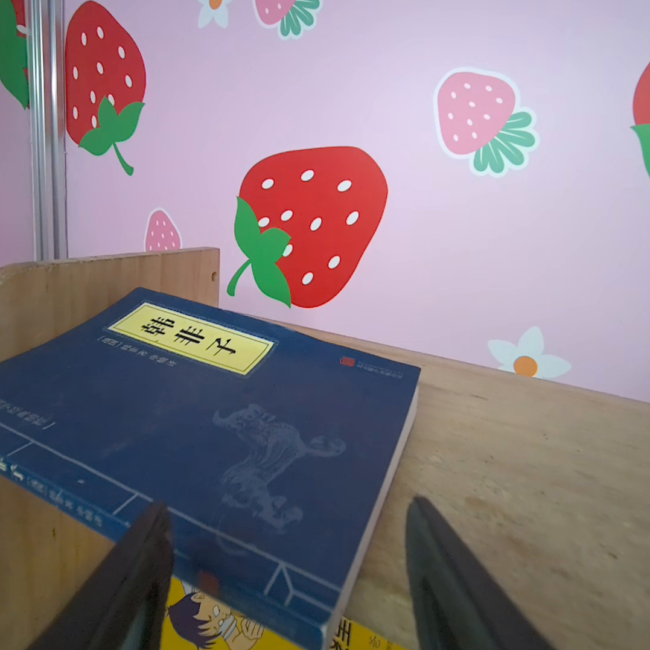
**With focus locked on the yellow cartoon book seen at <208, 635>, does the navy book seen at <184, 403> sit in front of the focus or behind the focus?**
in front of the focus

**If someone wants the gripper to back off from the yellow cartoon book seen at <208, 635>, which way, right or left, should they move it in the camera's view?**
right

